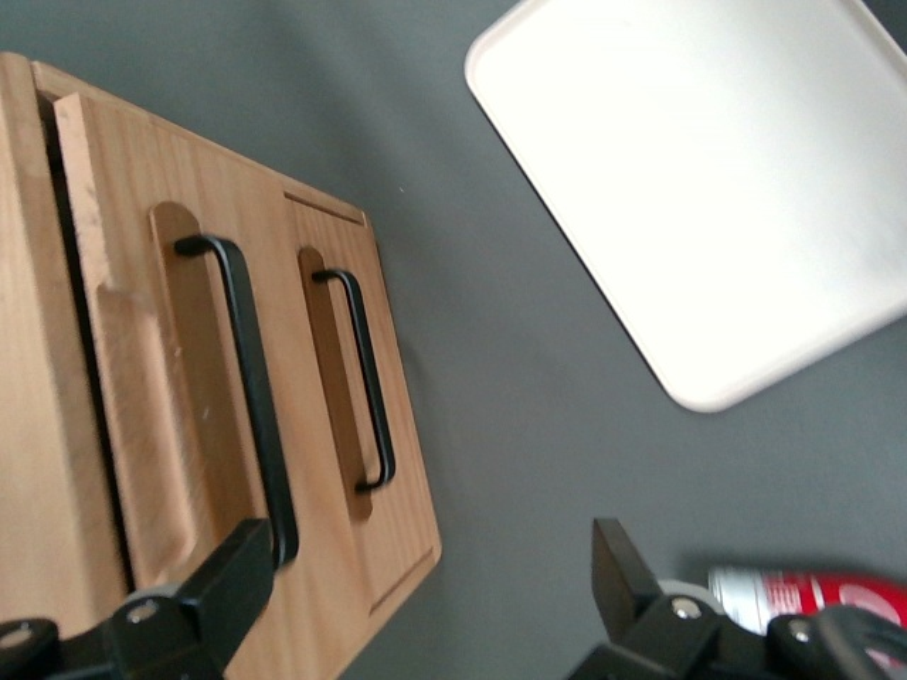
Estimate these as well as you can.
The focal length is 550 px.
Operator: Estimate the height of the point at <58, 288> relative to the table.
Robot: approximately 31.4 cm
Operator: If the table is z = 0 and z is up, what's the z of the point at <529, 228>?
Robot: approximately 0.0 cm
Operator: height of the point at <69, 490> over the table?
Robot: approximately 32.5 cm
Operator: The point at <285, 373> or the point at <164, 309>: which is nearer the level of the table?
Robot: the point at <285, 373>
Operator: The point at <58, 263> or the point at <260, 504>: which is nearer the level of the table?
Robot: the point at <260, 504>
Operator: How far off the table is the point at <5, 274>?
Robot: approximately 32.3 cm
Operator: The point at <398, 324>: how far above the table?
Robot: approximately 0.0 cm
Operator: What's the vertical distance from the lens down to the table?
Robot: approximately 48.4 cm
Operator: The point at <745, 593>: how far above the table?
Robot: approximately 1.9 cm
